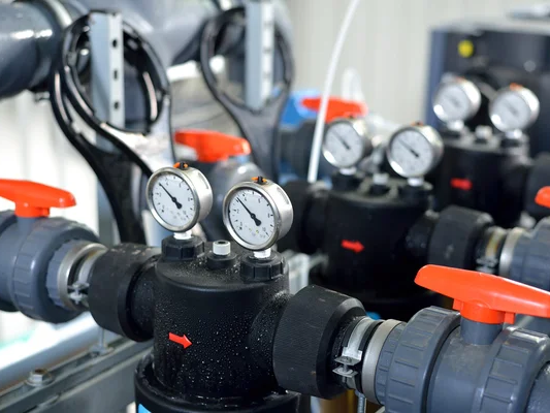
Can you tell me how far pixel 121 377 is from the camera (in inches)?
40.8

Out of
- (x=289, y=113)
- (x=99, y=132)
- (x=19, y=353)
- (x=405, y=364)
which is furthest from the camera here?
(x=289, y=113)

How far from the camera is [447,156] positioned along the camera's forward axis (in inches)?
54.9

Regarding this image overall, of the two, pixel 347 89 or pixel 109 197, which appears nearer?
pixel 109 197

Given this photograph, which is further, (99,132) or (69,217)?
(69,217)

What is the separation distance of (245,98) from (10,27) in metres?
0.60

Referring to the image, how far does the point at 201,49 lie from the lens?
1.36 meters

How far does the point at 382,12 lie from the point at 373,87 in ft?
0.84

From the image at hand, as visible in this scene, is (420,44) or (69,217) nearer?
(69,217)

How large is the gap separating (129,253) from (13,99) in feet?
1.71

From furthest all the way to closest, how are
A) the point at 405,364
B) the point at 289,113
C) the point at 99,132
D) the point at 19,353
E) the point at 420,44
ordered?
1. the point at 420,44
2. the point at 289,113
3. the point at 19,353
4. the point at 99,132
5. the point at 405,364

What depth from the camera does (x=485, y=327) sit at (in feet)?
2.35

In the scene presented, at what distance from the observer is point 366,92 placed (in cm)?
278

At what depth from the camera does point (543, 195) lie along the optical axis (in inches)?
38.3

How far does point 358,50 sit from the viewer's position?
277 centimetres

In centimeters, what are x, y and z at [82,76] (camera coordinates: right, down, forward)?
(-29, -19, 117)

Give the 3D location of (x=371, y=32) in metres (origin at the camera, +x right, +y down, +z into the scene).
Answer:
(0.33, -0.60, 2.73)

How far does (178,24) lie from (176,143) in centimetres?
20

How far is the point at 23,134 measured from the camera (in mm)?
1315

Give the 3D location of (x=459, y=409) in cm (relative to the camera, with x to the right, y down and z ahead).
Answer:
(16, 18, 70)

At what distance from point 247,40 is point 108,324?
749 millimetres

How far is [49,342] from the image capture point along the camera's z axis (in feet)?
4.20

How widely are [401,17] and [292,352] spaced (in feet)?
6.86
